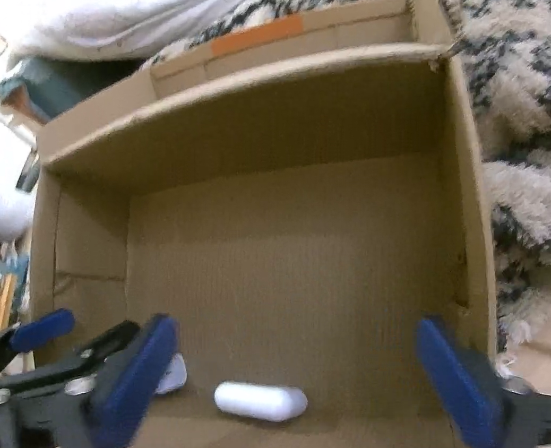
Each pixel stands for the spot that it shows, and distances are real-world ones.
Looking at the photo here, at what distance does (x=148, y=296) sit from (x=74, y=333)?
0.253 ft

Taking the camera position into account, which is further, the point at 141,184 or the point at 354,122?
the point at 141,184

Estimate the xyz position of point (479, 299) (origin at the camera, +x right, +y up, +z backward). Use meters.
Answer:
(0.071, -0.026, -0.097)

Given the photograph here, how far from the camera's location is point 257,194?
0.799 feet

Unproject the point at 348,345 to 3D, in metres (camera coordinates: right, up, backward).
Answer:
(0.046, -0.078, -0.195)

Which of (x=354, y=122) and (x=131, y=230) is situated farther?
(x=131, y=230)

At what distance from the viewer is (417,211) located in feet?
0.64

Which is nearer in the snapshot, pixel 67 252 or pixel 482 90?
pixel 482 90

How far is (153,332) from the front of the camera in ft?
0.32

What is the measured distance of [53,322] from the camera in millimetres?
190

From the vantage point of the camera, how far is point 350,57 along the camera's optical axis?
0.12m

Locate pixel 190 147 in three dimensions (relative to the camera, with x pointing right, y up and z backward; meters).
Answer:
(-0.054, 0.048, -0.198)

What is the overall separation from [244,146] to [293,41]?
0.501 feet

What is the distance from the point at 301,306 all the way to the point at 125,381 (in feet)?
0.50

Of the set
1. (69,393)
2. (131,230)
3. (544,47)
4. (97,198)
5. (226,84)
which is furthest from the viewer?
(131,230)

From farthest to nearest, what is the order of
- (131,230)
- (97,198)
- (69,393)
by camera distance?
(131,230) → (97,198) → (69,393)

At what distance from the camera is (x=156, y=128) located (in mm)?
170

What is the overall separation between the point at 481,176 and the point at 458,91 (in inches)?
1.34

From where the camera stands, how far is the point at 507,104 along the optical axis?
0.16 m

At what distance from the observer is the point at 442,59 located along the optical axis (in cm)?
10.4

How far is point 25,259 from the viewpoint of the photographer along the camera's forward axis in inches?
53.43

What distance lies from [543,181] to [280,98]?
15.5cm

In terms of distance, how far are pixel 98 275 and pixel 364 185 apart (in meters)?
0.23
